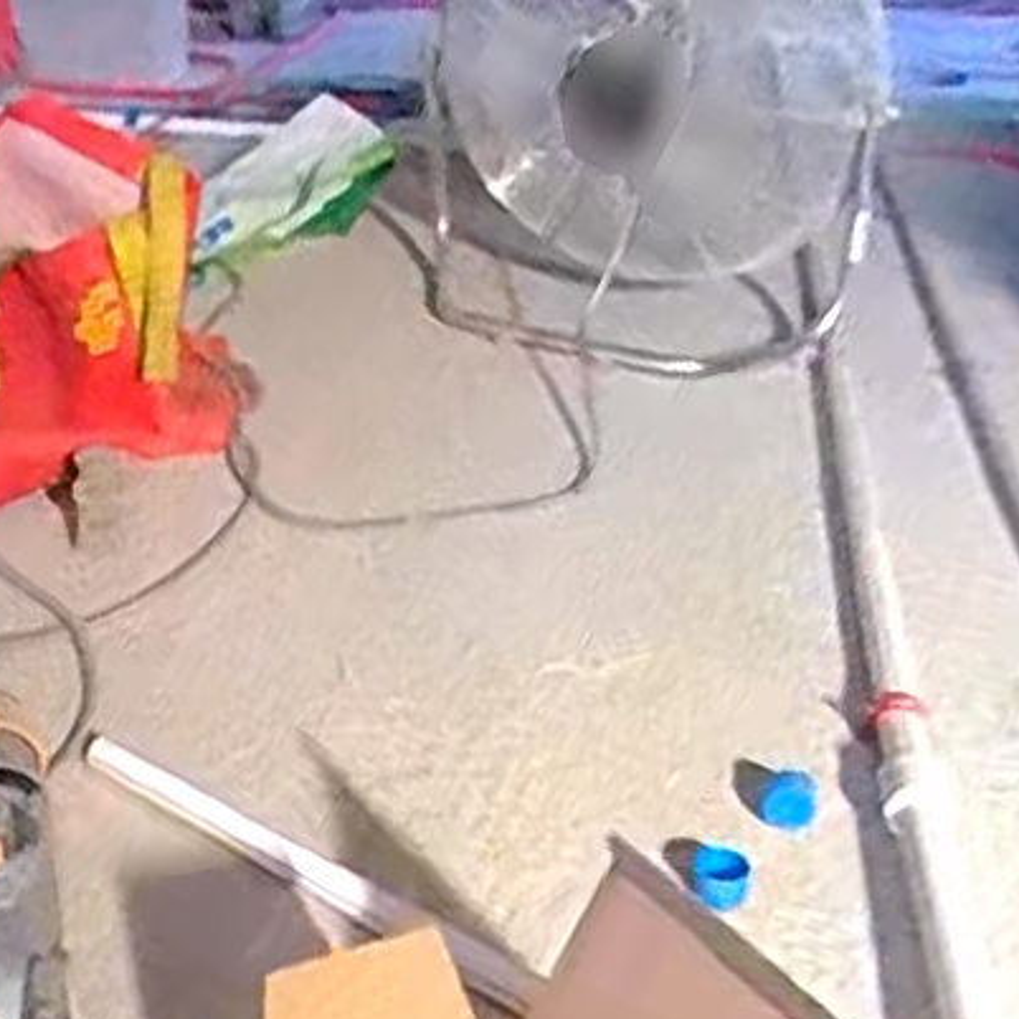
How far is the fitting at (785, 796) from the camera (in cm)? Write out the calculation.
Endpoints: (790, 769), (790, 831)
Physical size ≈ 3.5 cm
Size in the image = 831 - 769 = 62 px
Focal length ≈ 1510 px
Depth = focal length · physical size / size in the image = 1510 · 3.5 / 62 = 85.2 cm
